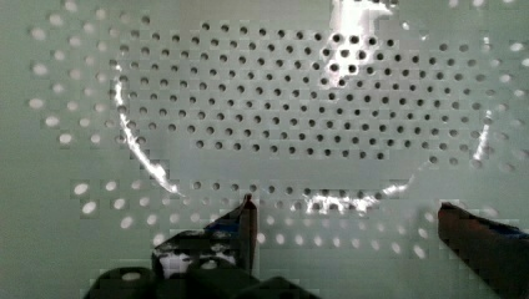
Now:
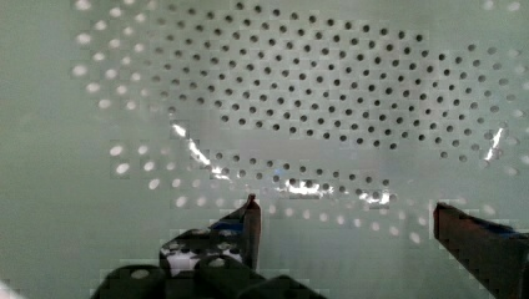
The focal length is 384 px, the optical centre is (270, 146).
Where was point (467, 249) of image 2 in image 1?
on the gripper
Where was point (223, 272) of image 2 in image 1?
on the gripper
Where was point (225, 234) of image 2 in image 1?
on the gripper
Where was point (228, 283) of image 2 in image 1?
on the gripper
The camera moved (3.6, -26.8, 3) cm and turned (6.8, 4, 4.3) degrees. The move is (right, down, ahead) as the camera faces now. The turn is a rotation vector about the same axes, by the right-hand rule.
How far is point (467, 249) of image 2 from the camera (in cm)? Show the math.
In image 1: it moves with the camera, so can't triangulate
Depth by eye ≈ 14.7 cm
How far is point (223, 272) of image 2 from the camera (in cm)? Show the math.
In image 1: it moves with the camera, so can't triangulate
Depth by eye ≈ 10.0 cm
